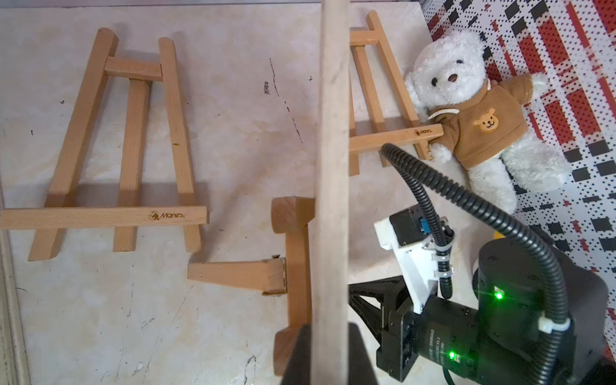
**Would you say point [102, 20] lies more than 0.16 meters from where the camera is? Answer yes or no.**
yes

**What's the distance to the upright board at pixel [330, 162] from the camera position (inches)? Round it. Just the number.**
3

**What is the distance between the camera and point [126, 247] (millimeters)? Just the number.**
336

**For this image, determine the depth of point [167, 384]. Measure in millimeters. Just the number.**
328

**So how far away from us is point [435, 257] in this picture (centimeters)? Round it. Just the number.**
25

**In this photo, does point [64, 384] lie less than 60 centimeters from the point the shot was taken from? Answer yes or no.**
yes

